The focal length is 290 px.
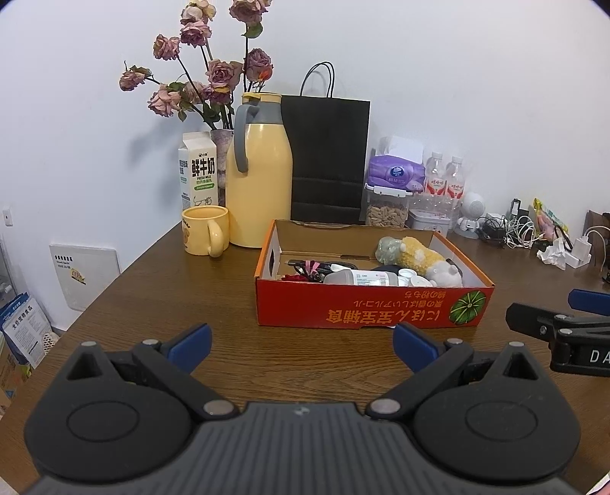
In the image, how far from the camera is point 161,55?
0.456 m

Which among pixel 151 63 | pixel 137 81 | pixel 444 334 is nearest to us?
pixel 444 334

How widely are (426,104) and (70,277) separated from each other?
145.7 centimetres

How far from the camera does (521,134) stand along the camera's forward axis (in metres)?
0.662

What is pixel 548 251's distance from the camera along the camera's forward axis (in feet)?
1.997

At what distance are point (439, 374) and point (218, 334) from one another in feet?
1.002

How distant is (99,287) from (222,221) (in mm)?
797

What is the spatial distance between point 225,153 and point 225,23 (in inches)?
16.38

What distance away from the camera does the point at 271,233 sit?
46.8cm

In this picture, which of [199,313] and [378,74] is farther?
[378,74]

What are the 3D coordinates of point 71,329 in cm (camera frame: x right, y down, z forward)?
(-32.3, 10.5, 29.0)

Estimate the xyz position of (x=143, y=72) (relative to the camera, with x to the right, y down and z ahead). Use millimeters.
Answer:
(-376, -430, 490)

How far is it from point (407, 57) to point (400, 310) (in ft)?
2.260

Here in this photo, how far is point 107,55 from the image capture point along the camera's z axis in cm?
58.9

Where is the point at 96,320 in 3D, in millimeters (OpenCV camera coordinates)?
(-292, 94, 319)

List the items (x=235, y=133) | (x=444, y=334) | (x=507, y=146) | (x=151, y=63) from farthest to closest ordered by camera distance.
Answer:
(x=507, y=146) > (x=151, y=63) > (x=235, y=133) > (x=444, y=334)

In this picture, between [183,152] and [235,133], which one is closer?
[235,133]

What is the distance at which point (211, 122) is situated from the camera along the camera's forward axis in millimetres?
597

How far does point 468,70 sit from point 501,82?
0.129 meters

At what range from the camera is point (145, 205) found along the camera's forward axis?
80.4cm

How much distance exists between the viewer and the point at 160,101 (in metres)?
0.466

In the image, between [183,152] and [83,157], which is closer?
[183,152]

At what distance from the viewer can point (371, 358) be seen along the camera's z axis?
309 millimetres
